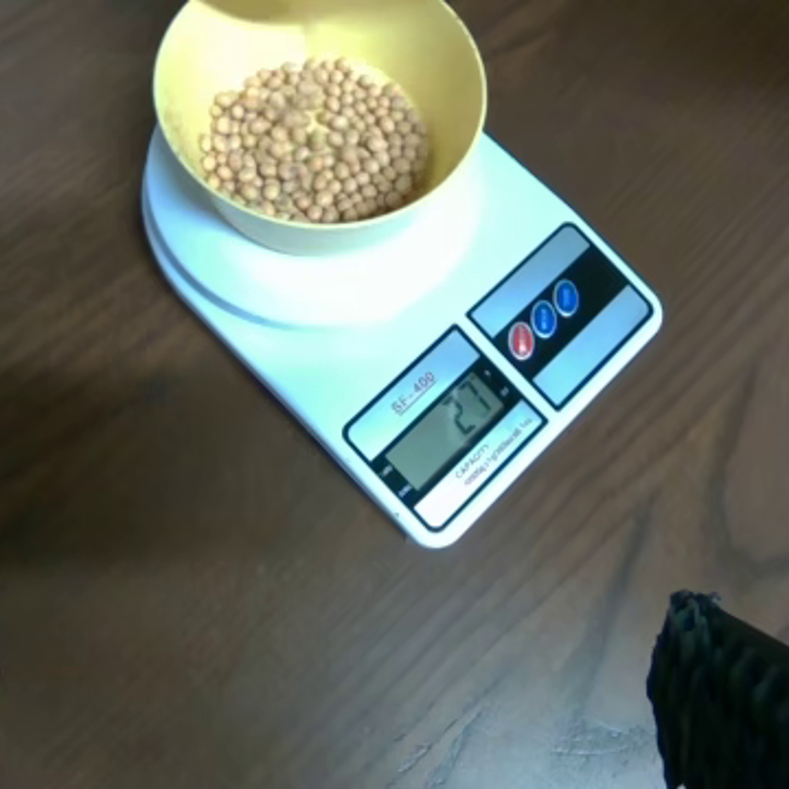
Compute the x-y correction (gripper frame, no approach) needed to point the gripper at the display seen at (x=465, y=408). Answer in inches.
You'd move 2.2 in right and 2.3 in down.
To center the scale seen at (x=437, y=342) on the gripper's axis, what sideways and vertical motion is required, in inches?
Move the gripper 1.8 in right and 1.5 in down.
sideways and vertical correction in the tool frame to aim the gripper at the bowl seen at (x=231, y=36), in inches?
To line the gripper up with the bowl seen at (x=231, y=36) in its own frame, it should move 1.4 in left and 3.0 in up.
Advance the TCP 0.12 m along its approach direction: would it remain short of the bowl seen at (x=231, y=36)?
Yes.
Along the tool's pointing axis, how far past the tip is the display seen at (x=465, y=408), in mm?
Around 185 mm forward.
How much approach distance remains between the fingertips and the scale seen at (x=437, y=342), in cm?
Estimated 20.0 cm.
